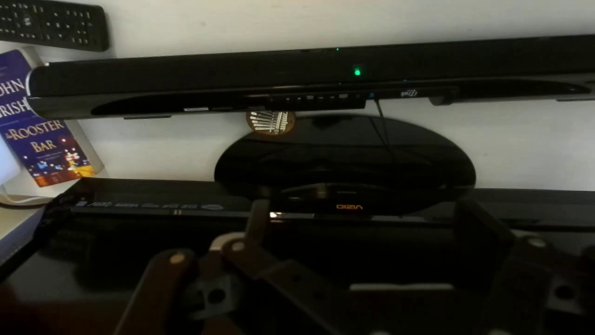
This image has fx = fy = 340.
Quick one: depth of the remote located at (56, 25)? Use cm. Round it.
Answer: 42 cm
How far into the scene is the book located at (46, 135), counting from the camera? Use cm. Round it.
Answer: 49 cm
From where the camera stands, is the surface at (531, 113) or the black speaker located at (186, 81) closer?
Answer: the black speaker located at (186, 81)
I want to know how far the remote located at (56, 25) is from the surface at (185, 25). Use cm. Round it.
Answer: 15 cm
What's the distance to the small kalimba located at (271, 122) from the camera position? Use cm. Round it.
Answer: 47 cm
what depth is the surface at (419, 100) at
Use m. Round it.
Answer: 0.47 m
